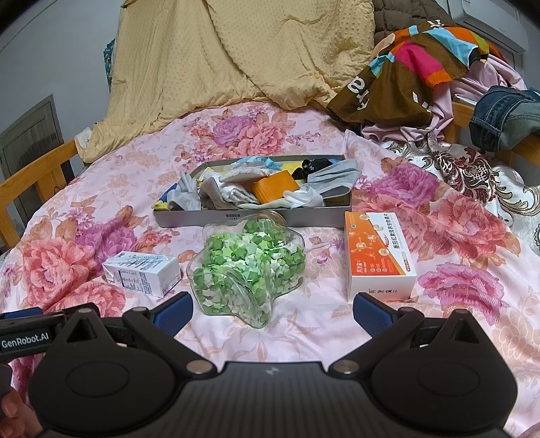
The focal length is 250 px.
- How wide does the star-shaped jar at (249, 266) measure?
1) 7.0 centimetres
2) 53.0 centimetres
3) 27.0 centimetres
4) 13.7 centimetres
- 4) 13.7 centimetres
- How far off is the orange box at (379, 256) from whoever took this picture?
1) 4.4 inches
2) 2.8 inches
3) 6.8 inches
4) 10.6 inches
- 4) 10.6 inches
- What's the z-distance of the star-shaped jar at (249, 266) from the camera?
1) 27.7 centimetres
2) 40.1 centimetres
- 1) 27.7 centimetres
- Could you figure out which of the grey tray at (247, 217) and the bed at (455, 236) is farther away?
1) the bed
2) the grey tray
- 2) the grey tray
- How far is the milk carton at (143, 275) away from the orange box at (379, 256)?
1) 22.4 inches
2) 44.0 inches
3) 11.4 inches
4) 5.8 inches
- 3) 11.4 inches
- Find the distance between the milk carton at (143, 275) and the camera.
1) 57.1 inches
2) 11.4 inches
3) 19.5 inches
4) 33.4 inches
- 2) 11.4 inches
